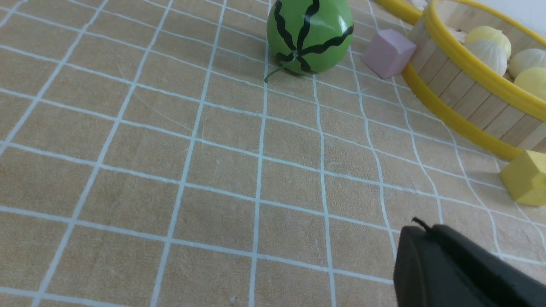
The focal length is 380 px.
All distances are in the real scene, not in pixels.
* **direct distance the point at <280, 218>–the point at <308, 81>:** 16 cm
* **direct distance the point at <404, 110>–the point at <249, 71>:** 16 cm
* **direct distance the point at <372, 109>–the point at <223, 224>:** 20 cm
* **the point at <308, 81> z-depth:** 36 cm
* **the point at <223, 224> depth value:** 22 cm
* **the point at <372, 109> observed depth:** 36 cm
